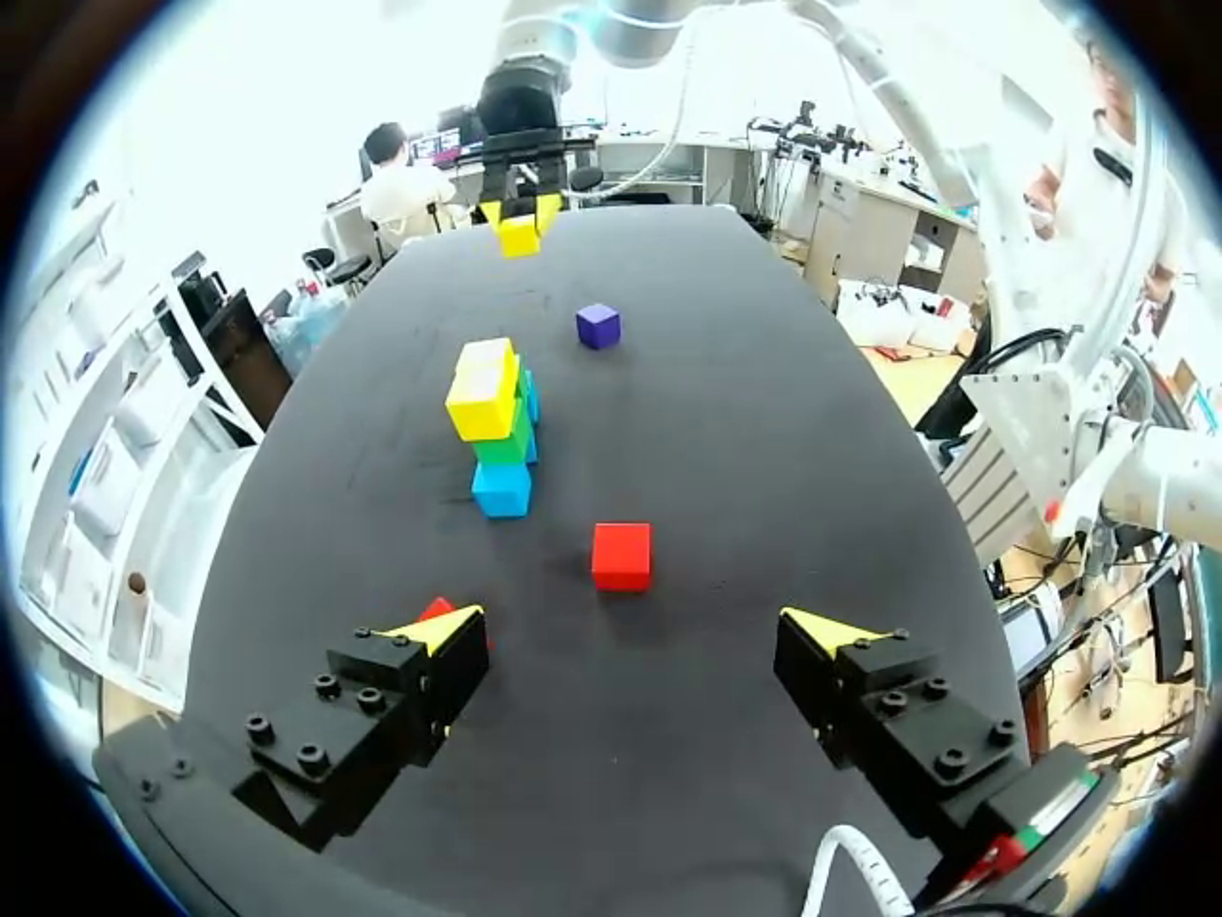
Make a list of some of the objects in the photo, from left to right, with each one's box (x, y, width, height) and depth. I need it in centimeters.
1. office chair: [302, 248, 70, 46]; 164.1 cm
2. blue cube: [472, 464, 59, 54]; 24.0 cm
3. green block: [472, 397, 59, 67]; 24.0 cm
4. purple cube: [577, 304, 44, 46]; 35.5 cm
5. red cube: [592, 523, 59, 69]; 21.7 cm
6. white desk: [790, 157, 197, 147]; 142.7 cm

